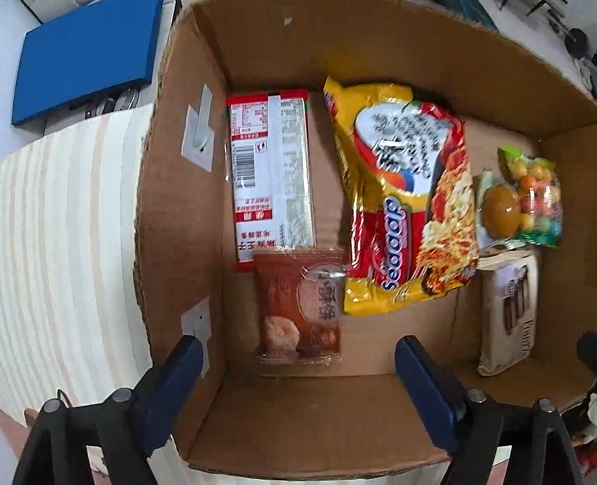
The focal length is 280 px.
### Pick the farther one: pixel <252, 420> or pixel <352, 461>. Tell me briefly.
Pixel <252, 420> is deeper.

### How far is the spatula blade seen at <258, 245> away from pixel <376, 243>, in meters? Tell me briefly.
I can't spot any spatula blade.

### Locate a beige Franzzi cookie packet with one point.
<509, 311>

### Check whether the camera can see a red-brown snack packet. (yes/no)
yes

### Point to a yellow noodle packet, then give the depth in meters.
<403, 199>, 0.186m

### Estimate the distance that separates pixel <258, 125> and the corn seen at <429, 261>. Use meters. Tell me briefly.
I can't tell, because I don't see any corn.

